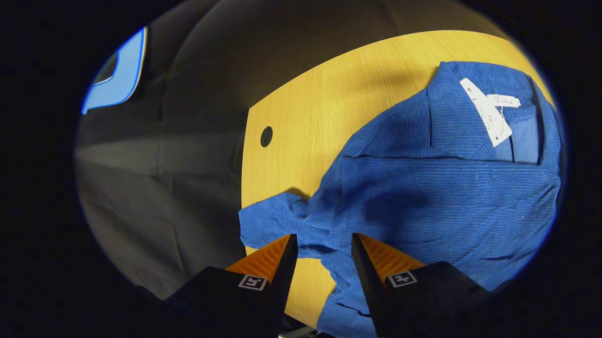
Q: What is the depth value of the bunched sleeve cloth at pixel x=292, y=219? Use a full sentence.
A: The camera's distance to the bunched sleeve cloth at pixel x=292, y=219 comes out to 0.253 m.
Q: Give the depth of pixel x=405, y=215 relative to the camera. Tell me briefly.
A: Pixel x=405, y=215 is at a depth of 0.132 m.
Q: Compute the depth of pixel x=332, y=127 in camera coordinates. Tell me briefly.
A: The camera is separated from pixel x=332, y=127 by 0.222 m.
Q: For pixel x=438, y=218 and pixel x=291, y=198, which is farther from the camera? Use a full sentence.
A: Looking at pixel x=438, y=218 and pixel x=291, y=198, the one further back is pixel x=291, y=198.
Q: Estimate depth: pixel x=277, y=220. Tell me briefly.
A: Pixel x=277, y=220 lies at roughly 0.288 m from the camera.
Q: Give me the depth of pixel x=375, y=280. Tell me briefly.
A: Measured from the camera, pixel x=375, y=280 is 0.065 m away.
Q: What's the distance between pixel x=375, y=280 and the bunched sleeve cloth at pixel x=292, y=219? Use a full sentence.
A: The distance of pixel x=375, y=280 from the bunched sleeve cloth at pixel x=292, y=219 is about 0.197 m.
